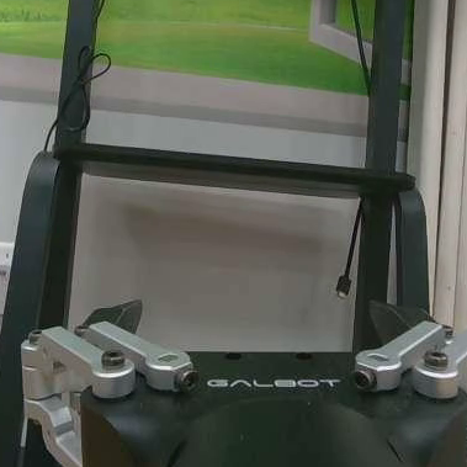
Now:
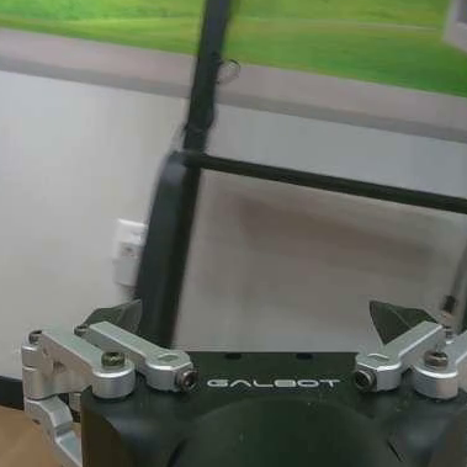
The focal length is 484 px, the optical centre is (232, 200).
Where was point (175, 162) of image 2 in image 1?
[46, 159]
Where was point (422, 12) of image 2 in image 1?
[287, 14]
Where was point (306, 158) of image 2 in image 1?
hidden
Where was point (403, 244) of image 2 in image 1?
[293, 237]
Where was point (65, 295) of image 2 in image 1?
out of view
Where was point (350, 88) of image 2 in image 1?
[227, 87]
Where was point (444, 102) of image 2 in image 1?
[316, 97]
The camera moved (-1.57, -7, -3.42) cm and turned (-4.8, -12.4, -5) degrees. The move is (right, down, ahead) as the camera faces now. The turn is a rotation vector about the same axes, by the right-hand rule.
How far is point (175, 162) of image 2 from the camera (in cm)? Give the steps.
Match in image 1: (46, 159)
Lens distortion: small
Corrected for the turn = (46, 159) rotated by (4.8, 12.4, 5) degrees = (163, 110)
Parallax in y = 110 - 162 = -52 px
Pixels from centre = 110 - 200 = -90 px
Depth = (focal length × move down - pixels from centre × move ahead) / parallax = (484 × (-7) - (-90) × (-3.42)) / (-52) = (-3388 - 307.8) / (-52) = -3695.8 / (-52) = 71.1 cm
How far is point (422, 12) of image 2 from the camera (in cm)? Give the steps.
Match in image 1: (287, 14)
Lens distortion: small
Corrected for the turn = (287, 14) rotated by (4.8, 12.4, 5) degrees = (422, -35)
Parallax in y = -35 - 12 = -47 px
Pixels from centre = -35 - 200 = -235 px
Depth = (focal length × move down - pixels from centre × move ahead) / parallax = (484 × (-7) - (-235) × (-3.42)) / (-47) = (-3388 - 803.7) / (-47) = -4191.7 / (-47) = 89.2 cm
